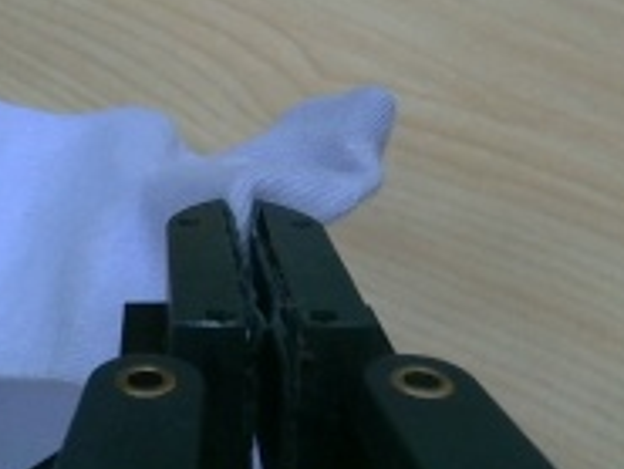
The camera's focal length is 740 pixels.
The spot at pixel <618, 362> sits 0.20 meters from the camera.
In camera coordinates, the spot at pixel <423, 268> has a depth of 0.21 meters.
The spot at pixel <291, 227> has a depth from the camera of 0.10 meters.
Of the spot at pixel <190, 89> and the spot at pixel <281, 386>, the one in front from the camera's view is the spot at pixel <281, 386>.
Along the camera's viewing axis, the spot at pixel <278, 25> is 0.26 meters out.
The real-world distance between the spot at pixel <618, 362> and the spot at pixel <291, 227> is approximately 0.13 meters.
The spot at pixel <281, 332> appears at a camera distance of 0.08 meters.
